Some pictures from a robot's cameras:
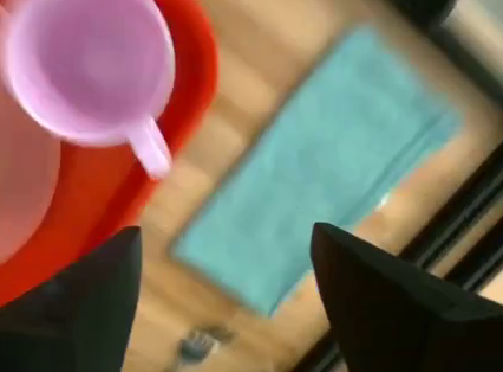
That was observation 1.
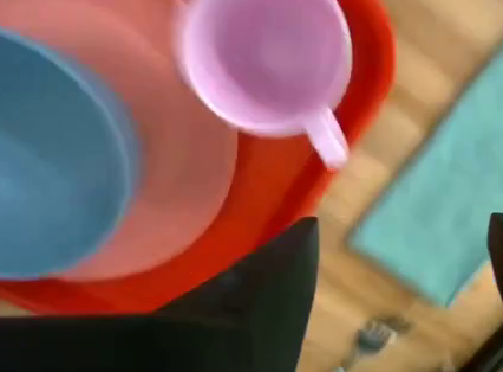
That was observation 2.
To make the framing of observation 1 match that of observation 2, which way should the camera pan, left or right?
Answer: left
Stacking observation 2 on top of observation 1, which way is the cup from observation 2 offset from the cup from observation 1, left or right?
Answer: right
